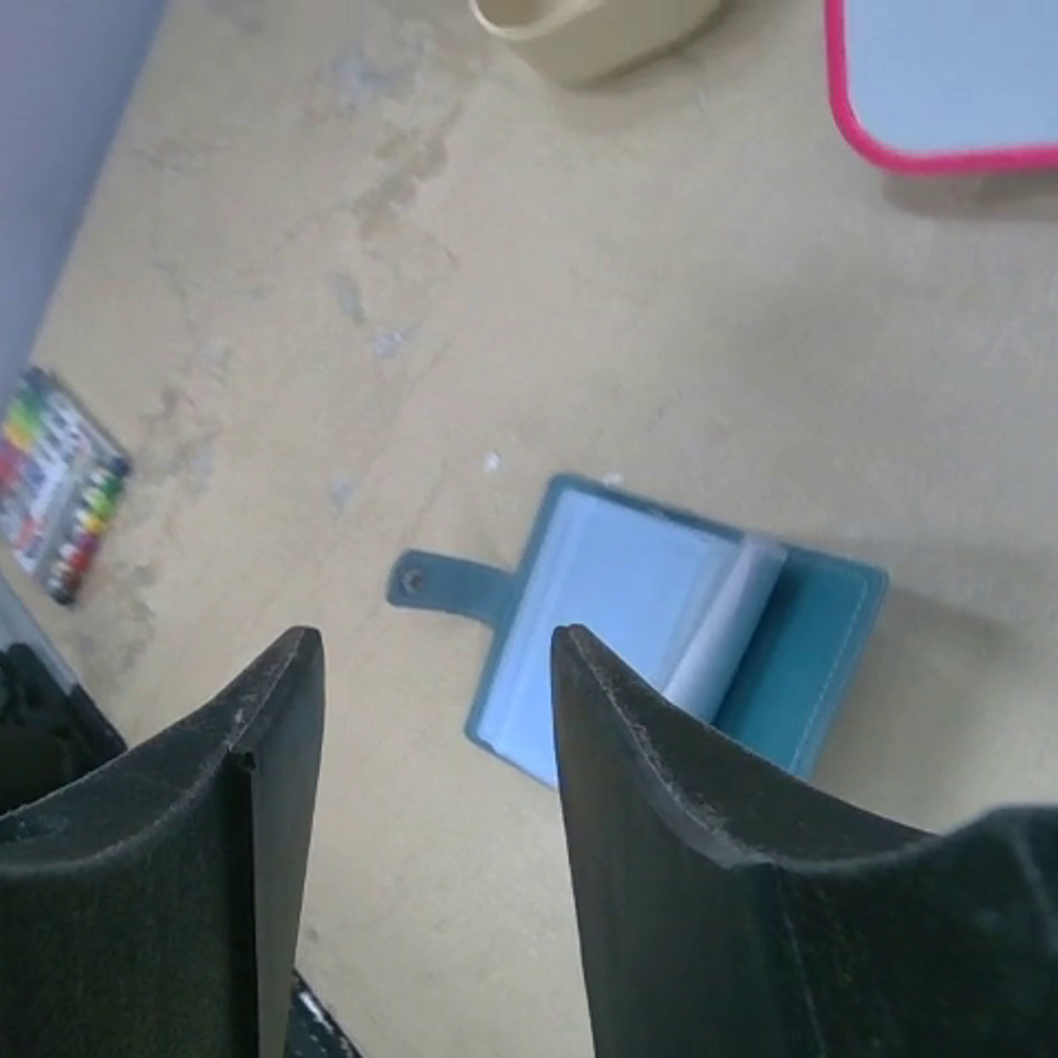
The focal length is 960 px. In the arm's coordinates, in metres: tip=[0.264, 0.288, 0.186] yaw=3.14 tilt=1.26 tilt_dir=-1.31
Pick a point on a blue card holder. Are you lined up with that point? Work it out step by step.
Blue card holder: pixel (624, 563)
Going straight down, the gripper lands at: (758, 706)
Offset right in the image ≈ -0.055 m
Offset up in the image ≈ 0.054 m
Image right, in the arm's axes = (cos(yaw), sin(yaw)) = (cos(3.14), sin(3.14)) = (-1.000, 0.002)
Image up, in the arm's axes = (-sin(yaw), cos(yaw)) = (-0.002, -1.000)
Move = offset right × image right + offset up × image up = -0.055 × (-1.000, 0.002) + 0.054 × (-0.002, -1.000) = (0.055, -0.054) m
Target = tip + move = (0.264, 0.288) + (0.055, -0.054) = (0.319, 0.234) m
Length of the move = √(0.055² + (-0.054)²) = 0.077 m
Lined up (within 0.02 m)? 0.077 ≥ 0.02, so no
